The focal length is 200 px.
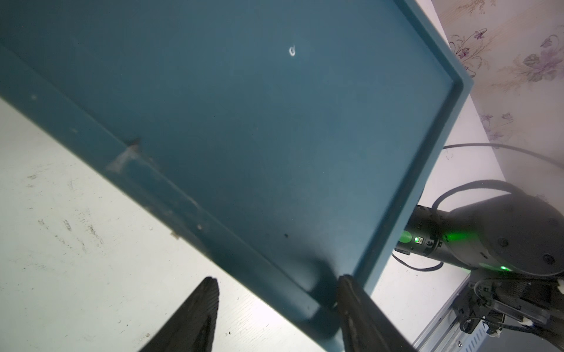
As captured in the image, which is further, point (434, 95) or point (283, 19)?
point (434, 95)

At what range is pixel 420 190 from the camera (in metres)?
0.128

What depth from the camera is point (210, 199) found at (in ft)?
0.294

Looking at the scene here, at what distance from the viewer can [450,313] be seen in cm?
41.4

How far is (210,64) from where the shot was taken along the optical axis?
9.7 centimetres

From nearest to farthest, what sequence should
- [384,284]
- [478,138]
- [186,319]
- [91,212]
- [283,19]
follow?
[186,319]
[283,19]
[91,212]
[384,284]
[478,138]

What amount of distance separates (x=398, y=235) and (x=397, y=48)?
12.3 centimetres

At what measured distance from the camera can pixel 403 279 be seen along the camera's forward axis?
0.380 metres

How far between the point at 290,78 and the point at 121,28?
8.0 centimetres

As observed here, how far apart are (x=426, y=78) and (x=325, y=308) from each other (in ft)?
0.541

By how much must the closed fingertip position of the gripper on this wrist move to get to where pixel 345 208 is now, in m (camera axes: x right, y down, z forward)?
(0.038, -0.032, 0.018)

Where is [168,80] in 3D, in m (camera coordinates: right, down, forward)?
(-0.050, -0.039, 0.089)

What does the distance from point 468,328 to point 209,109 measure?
0.627 meters

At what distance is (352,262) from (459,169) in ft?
1.758

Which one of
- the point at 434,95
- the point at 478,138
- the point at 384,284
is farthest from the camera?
the point at 478,138

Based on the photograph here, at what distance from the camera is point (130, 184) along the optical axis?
2.91 inches

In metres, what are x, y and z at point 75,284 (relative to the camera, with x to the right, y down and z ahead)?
(-0.239, 0.122, 0.231)

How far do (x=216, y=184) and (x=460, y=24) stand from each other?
79.8cm

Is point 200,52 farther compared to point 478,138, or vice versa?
point 478,138

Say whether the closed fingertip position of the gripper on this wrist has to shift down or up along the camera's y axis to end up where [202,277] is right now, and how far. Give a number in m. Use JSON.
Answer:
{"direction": "down", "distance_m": 0.084}

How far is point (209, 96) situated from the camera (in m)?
0.095

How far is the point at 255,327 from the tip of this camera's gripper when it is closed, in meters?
0.255

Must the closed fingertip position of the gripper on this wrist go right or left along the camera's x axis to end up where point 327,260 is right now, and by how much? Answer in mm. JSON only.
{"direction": "right", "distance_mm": 26}

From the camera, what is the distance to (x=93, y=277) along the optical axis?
23.6 centimetres

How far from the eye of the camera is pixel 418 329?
386 millimetres

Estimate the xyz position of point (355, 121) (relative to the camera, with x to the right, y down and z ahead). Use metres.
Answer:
(0.048, -0.030, 0.123)

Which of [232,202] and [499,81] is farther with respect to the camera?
[499,81]
